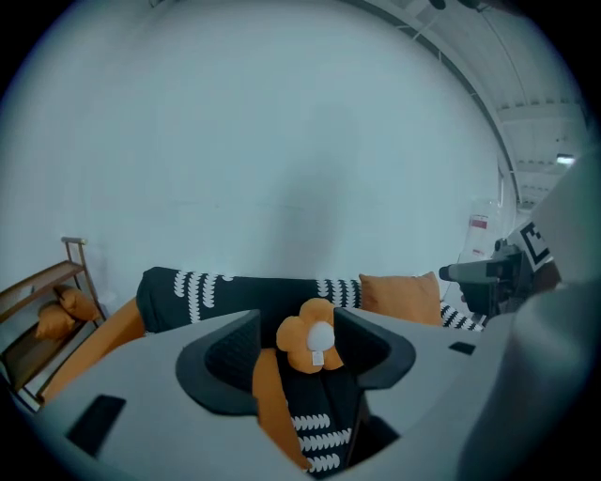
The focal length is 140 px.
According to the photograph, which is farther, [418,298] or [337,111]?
[418,298]

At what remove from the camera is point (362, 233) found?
584 millimetres

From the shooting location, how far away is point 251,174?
1.501ft

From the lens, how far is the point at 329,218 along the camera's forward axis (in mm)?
543

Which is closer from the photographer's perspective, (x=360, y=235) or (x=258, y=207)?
(x=258, y=207)

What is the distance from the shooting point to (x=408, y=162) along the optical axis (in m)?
0.54

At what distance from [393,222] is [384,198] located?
128mm

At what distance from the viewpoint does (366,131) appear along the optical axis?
0.48 meters

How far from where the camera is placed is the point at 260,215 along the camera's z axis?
1.631 ft

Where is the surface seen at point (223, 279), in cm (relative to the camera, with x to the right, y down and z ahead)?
(-28.1, 14.6, 49.7)

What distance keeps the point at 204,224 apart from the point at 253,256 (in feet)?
0.71

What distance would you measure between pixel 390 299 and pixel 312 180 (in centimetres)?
54.4

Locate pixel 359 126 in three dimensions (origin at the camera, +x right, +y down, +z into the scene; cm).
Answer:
(25.7, -48.2, 46.9)

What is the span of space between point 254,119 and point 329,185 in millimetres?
370

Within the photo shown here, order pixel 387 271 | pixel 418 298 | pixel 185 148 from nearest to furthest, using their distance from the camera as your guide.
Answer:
1. pixel 185 148
2. pixel 418 298
3. pixel 387 271

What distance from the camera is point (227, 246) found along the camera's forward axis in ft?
1.64

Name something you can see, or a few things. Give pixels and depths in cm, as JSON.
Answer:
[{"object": "flower cushion", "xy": [310, 344], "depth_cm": 43.6}]

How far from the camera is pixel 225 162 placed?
43.1 centimetres
